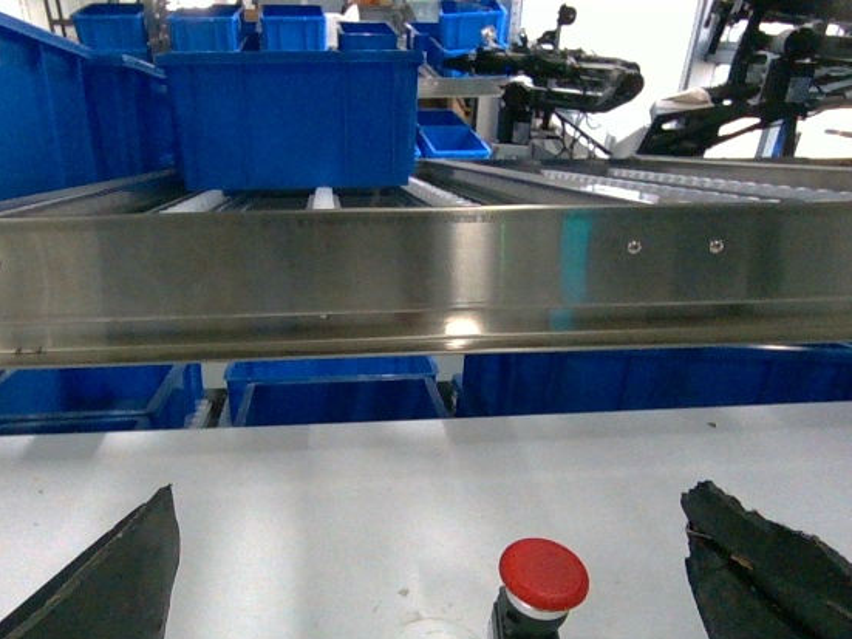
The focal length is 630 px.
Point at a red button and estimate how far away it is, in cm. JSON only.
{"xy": [545, 573], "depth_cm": 26.5}
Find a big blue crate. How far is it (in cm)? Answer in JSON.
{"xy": [266, 119], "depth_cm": 80.0}
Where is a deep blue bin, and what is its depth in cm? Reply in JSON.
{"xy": [410, 393], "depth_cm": 112.8}
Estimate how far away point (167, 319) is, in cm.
39.7
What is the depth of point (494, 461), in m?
0.450
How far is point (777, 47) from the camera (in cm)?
124.9
